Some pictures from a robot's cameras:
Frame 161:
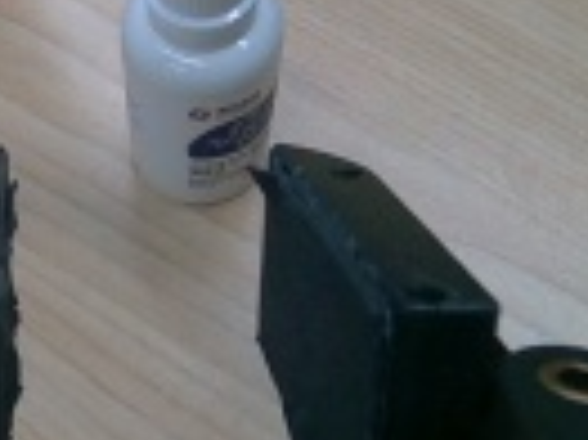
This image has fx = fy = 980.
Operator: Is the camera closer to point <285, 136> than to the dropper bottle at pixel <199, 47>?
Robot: no
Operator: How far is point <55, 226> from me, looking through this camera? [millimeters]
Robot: about 214 mm
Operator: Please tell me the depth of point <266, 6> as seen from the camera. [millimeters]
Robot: about 179 mm
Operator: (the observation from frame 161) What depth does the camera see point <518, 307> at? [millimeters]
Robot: about 220 mm
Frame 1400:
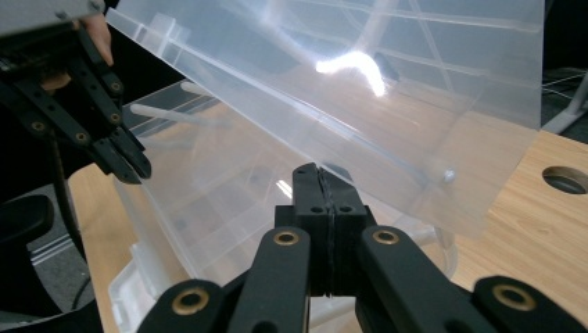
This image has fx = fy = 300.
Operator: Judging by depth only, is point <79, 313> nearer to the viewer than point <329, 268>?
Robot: no
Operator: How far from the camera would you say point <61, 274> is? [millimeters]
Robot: about 1076 mm
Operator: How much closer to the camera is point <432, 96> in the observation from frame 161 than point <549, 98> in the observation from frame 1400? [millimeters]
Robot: 1250 mm
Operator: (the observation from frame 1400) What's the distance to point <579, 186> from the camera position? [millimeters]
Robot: about 362 mm
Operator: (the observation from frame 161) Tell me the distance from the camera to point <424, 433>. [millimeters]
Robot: about 80 mm
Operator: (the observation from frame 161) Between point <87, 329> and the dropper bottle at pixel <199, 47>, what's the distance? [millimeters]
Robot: about 69 mm
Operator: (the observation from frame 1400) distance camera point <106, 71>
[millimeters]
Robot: about 210 mm
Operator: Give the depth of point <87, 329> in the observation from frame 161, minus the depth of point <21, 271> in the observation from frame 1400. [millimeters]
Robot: -192 mm
